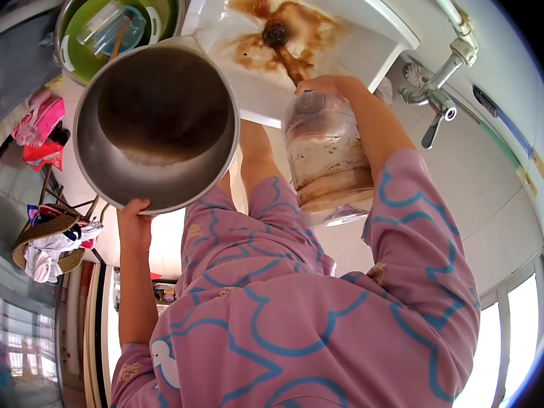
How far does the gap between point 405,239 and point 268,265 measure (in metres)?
0.188

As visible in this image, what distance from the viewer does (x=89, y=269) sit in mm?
1908

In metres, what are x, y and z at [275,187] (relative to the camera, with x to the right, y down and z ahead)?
(0.010, -0.043, 0.565)

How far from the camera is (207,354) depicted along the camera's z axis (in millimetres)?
144

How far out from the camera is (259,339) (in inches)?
6.04

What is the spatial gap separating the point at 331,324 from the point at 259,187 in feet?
1.495

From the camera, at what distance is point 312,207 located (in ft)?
1.555

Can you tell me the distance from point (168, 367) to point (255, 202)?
0.463 metres

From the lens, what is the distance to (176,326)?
0.582ft

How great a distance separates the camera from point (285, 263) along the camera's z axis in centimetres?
30.5

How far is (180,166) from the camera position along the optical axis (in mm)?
379

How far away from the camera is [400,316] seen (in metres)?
0.132

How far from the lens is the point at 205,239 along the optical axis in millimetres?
452

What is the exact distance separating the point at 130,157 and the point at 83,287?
2785 mm

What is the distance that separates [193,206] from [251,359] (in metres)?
0.455

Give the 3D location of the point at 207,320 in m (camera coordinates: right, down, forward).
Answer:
(-0.064, 0.121, 0.184)

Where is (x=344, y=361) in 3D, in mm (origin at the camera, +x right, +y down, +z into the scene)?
(60, 120, 121)
